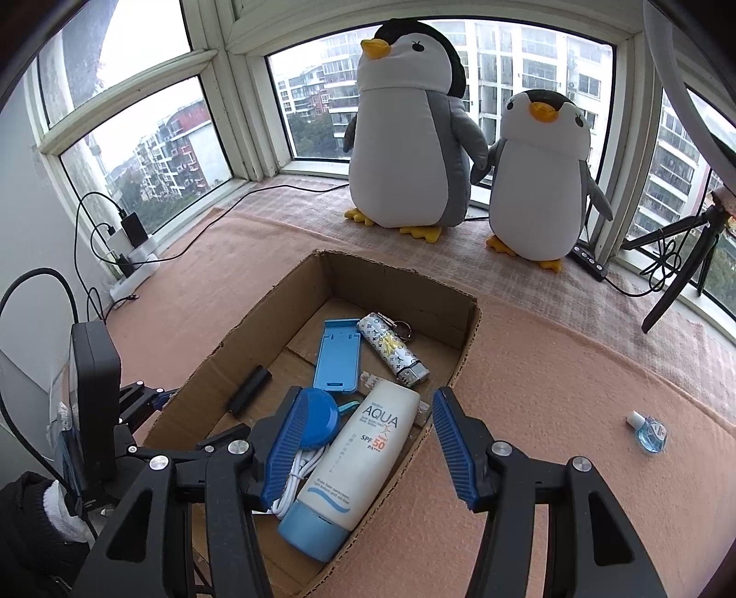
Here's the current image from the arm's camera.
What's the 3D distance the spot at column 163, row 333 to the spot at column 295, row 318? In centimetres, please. In the real scene, the spot at column 163, row 333 and the spot at column 295, row 318 are separated by 22.1 cm, point to point.
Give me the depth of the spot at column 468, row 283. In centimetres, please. The distance from the camera to the spot at column 468, row 283 is 30.9 cm.
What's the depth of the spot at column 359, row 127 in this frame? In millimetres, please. The estimated depth of the spot at column 359, row 127 from the camera is 310 mm.
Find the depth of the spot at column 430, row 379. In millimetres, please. The estimated depth of the spot at column 430, row 379 from the camera is 233 mm.
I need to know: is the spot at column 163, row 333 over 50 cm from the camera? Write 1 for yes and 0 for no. 0
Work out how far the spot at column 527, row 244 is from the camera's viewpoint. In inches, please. In this image, the depth of the spot at column 527, row 244 is roughly 11.7 in.
